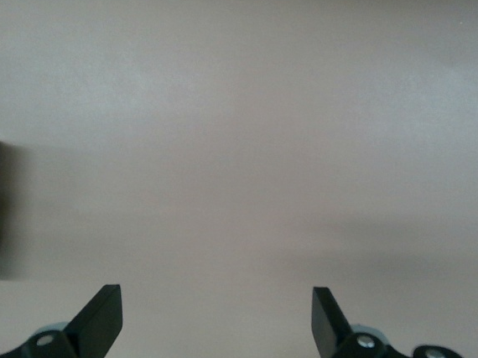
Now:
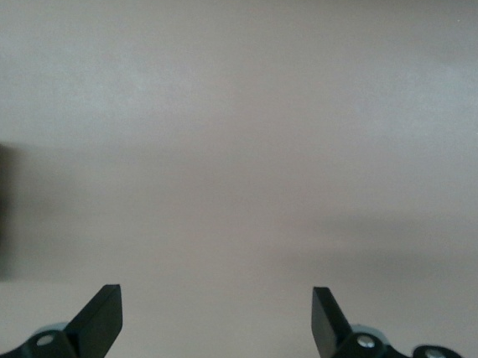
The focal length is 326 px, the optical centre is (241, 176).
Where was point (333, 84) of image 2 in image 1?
[335, 85]
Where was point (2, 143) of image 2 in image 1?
[4, 142]
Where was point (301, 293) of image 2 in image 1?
[301, 293]
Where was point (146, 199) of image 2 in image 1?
[148, 199]
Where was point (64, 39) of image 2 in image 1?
[67, 39]
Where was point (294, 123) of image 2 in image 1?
[297, 124]
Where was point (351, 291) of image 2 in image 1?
[352, 292]
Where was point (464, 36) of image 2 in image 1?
[466, 39]
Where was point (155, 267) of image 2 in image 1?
[157, 266]
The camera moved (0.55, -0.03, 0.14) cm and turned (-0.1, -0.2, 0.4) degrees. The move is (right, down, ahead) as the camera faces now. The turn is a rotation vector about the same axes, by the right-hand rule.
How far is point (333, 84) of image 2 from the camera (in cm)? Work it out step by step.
Same point in image 1: (335, 85)
Lens distortion: small
Corrected for the turn = (335, 85) rotated by (0.1, 0.2, -0.4) degrees = (336, 84)
Shift in x = 336 - 333 = 3 px, too small to triangulate
Depth ≈ 54.5 cm
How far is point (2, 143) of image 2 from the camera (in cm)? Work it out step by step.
Same point in image 1: (4, 142)
Lens distortion: small
Corrected for the turn = (4, 142) rotated by (0.1, 0.2, -0.4) degrees = (5, 143)
Shift in x = 5 - 2 = 3 px, too small to triangulate
Depth ≈ 56.6 cm
